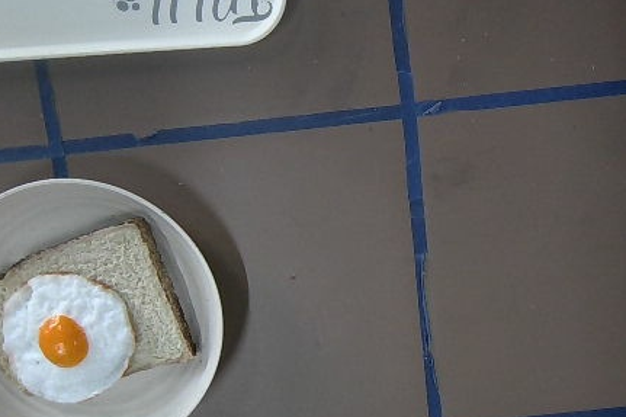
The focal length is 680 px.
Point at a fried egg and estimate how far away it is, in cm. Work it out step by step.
Pixel: (70, 340)
Endpoints: (3, 337), (134, 337)
Size in the image = 134 - 3 = 131 px
Actual size ≈ 9.1 cm
Depth = focal length · actual size / size in the image = 680 · 9.1 / 131 = 47.2 cm
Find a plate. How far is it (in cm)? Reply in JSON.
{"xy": [34, 217], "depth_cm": 46.1}
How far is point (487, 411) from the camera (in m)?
0.50
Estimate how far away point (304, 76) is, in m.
0.46
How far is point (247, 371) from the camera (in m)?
0.50
